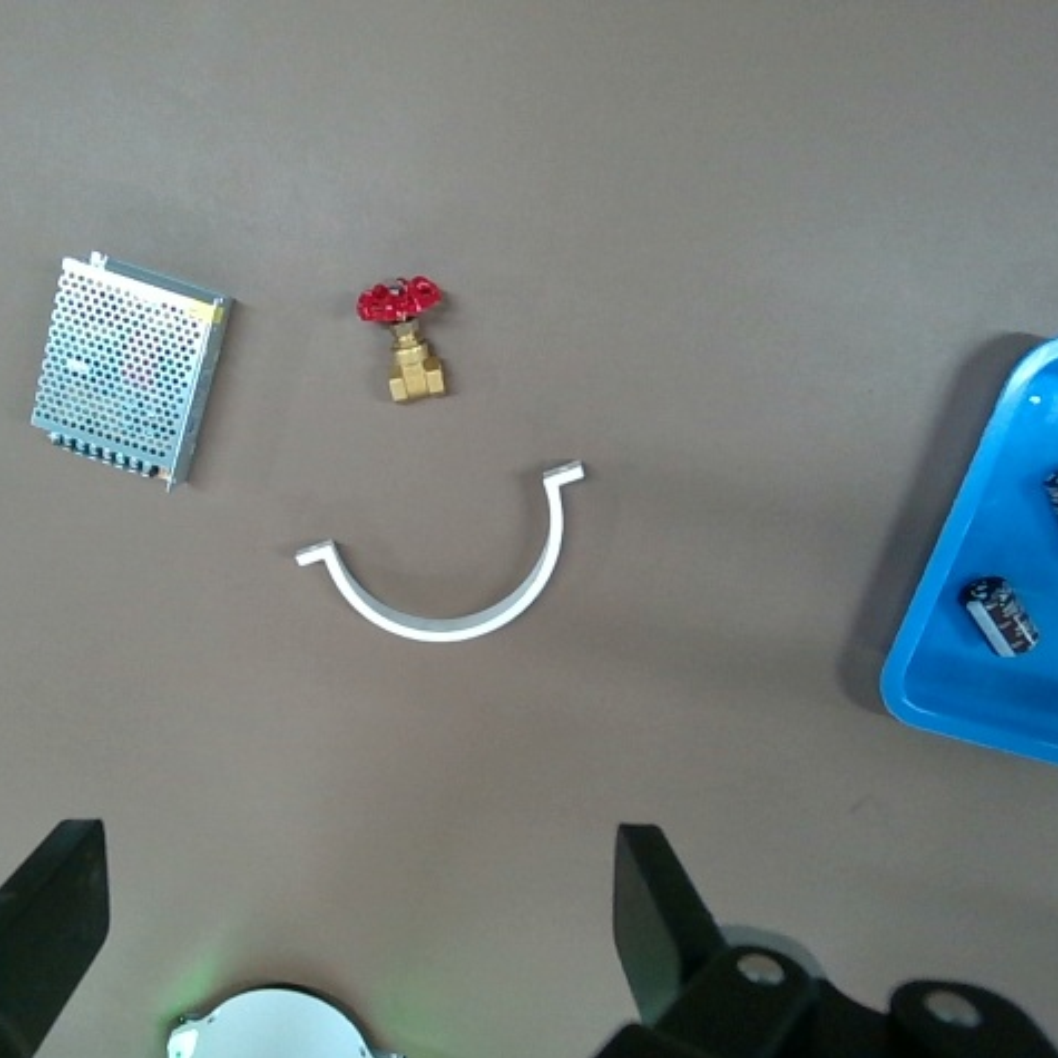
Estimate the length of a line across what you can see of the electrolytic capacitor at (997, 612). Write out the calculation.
Physical span ≈ 5.7 cm
Edges: (975, 579), (1023, 651)
Apparent span = √((1023 − 975)² + (651 − 579)²) = 87 px
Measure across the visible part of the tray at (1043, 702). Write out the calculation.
Physical span ≈ 23.5 cm
Edges: (1001, 395), (1001, 749)
Apparent span = 749 − 395 = 354 px
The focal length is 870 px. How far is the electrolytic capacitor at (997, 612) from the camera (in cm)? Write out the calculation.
Depth = focal length × physical span / apparent span = 870 × 5.7 / 87 = 57.0 cm
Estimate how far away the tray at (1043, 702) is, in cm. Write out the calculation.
Depth = focal length × physical span / apparent span = 870 × 23.5 / 354 = 57.8 cm
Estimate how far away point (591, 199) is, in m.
0.534
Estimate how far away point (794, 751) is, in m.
0.616
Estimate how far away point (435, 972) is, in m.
0.684
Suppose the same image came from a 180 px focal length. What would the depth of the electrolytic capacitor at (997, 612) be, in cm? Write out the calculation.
Depth = focal length × physical span / apparent span = 180 × 5.7 / 87 = 11.8 cm
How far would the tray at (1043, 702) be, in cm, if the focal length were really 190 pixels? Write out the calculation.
Depth = focal length × physical span / apparent span = 190 × 23.5 / 354 = 12.6 cm
